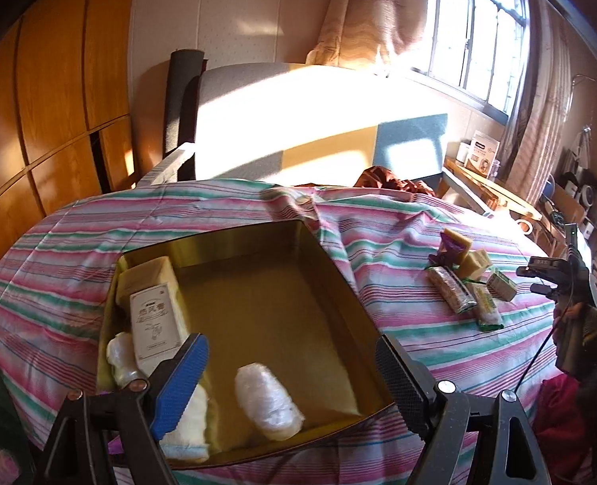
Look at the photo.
Checking: how far is the spot at pixel (432, 357) from my camera right now?
a: 9.7 inches
b: 17.0 inches
a

Determine the distance from the spot at pixel (119, 313) to the spot at pixel (409, 147).
a: 44.4 inches
b: 86.9 inches
a

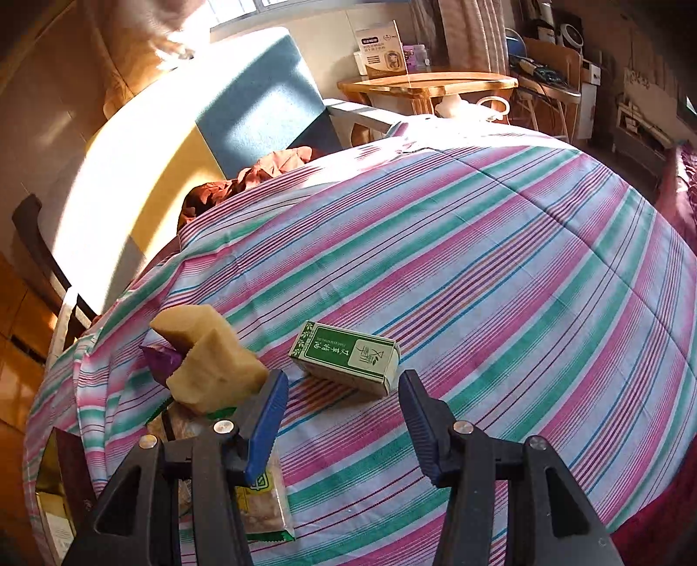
Checking: how far is the spot at pixel (158, 147) from my camera right now?
a: 42.0 inches
b: 21.4 inches
c: 82.3 inches
b

Determine the distance from the spot at pixel (520, 469) to the spot at pixel (158, 147).
a: 36.3 inches
b: 23.1 inches
c: 57.2 inches
d: 90.1 inches
a

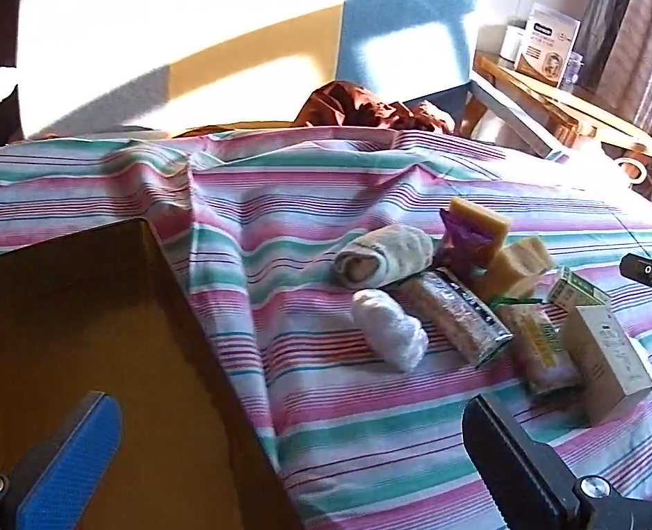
Checking: how far is the spot at pixel (328, 394) from my camera right now?
a: 6.8 inches
b: 28.5 inches
c: 17.7 inches
d: 11.0 inches
d

Determine the distance from the spot at pixel (329, 429) to the spot at pixel (375, 168).
a: 11.9 inches
b: 8.2 inches
a

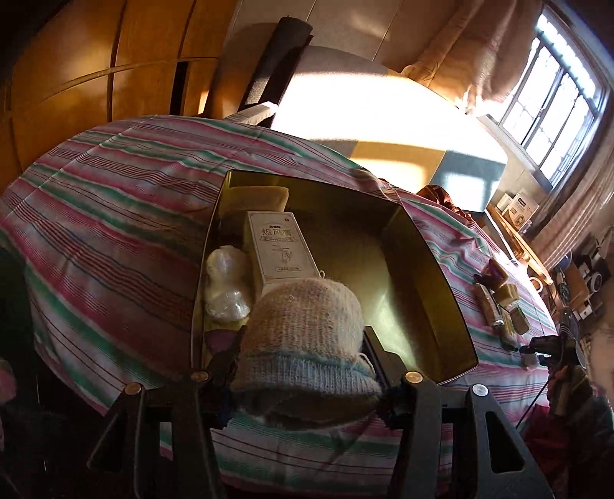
Checking: how far is the spot at pixel (122, 219) from my camera right now?
a: 9.2 inches
b: 14.9 inches
a

Determine the distance from the spot at pixel (201, 112) to the spot at pixel (197, 219).
a: 25.8 inches
b: 14.3 inches
c: 46.7 inches
c

